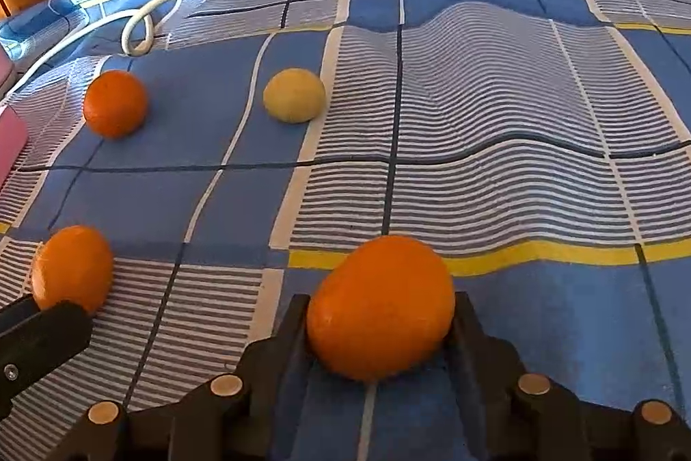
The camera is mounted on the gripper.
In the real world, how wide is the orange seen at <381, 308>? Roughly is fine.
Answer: 4 cm
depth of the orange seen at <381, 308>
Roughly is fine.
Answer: 9 cm
